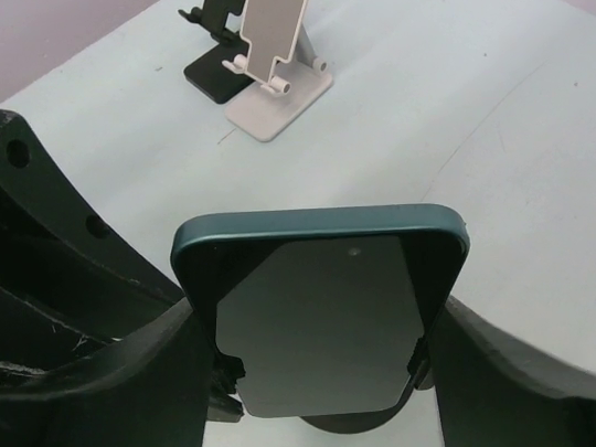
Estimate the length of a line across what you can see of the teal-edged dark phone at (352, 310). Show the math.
Physical size: about 6.6 cm
Edge pixels: (199, 317), (442, 306)
Size in pixels = sqrt((442 - 199)^2 + (317 - 306)^2) = 243 px
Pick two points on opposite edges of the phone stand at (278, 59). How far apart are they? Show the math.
Physical size: about 10.0 cm
Edge pixels: (222, 64), (319, 57)
Size in pixels = sqrt((319 - 222)^2 + (64 - 57)^2) = 97 px
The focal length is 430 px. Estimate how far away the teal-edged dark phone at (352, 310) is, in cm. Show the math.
Distance from the camera = focal length * physical size / size in pixels = 430 * 6.6 / 243 = 11.7 cm
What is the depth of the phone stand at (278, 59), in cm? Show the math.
Distance from the camera = focal length * physical size / size in pixels = 430 * 10.0 / 97 = 44.3 cm
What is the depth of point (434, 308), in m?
0.12
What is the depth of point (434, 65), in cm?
46.2
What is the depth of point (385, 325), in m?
0.12
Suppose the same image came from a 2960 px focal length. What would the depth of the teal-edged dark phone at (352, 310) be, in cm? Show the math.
Distance from the camera = focal length * physical size / size in pixels = 2960 * 6.6 / 243 = 80.4 cm
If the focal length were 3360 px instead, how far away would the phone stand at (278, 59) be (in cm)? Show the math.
Distance from the camera = focal length * physical size / size in pixels = 3360 * 10.0 / 97 = 346.4 cm
